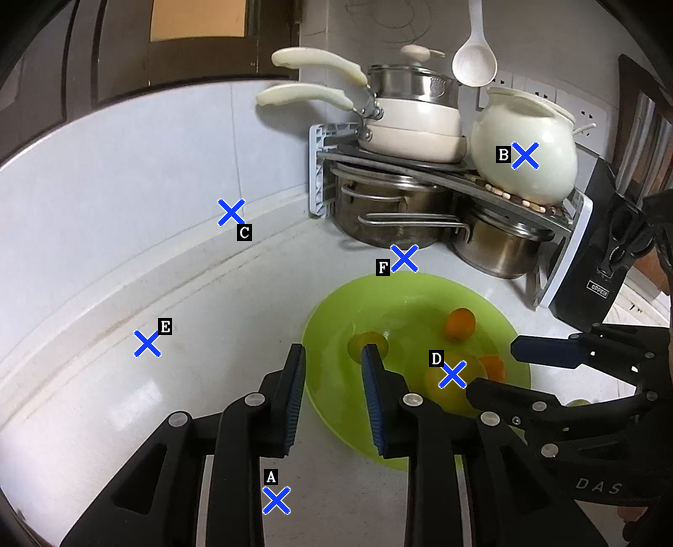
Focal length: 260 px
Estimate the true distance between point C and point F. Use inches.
Approx. 10.2 inches.
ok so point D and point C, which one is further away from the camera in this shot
Point C.
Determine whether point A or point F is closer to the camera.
Point A.
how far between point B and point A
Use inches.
Approx. 15.2 inches.
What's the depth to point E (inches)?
Approx. 9.0 inches.
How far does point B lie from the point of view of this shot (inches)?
Approx. 7.7 inches.
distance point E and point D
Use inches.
Approx. 11.7 inches.
